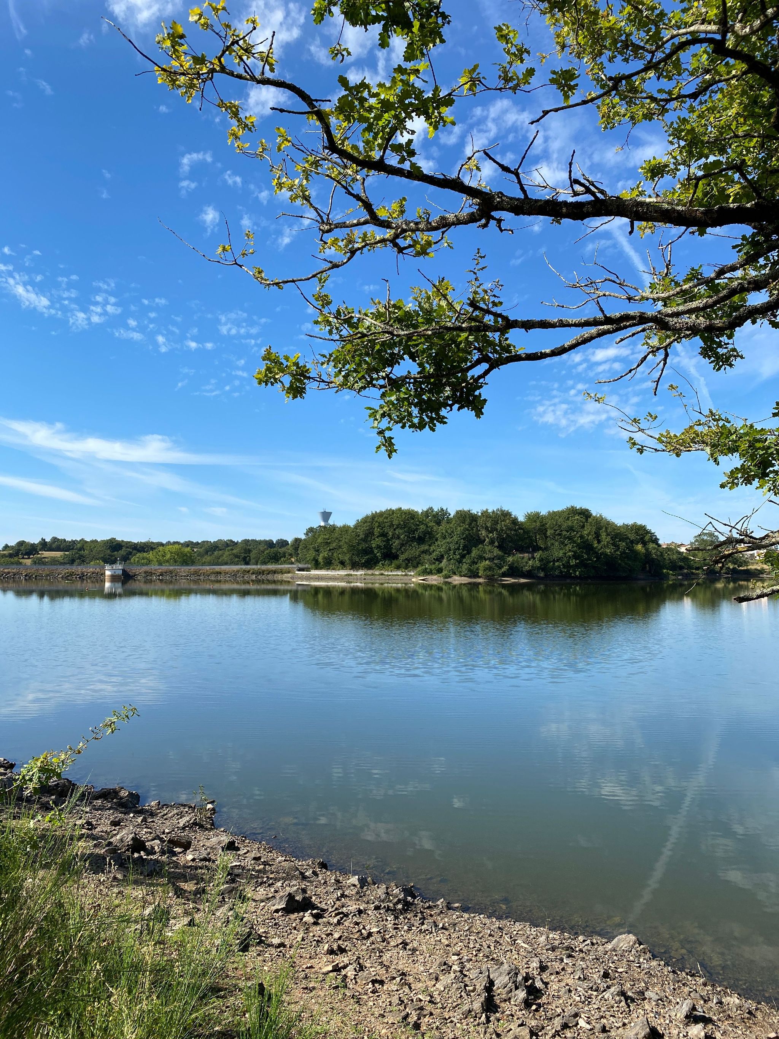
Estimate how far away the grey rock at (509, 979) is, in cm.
522.7
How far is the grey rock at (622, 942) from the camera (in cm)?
628.1
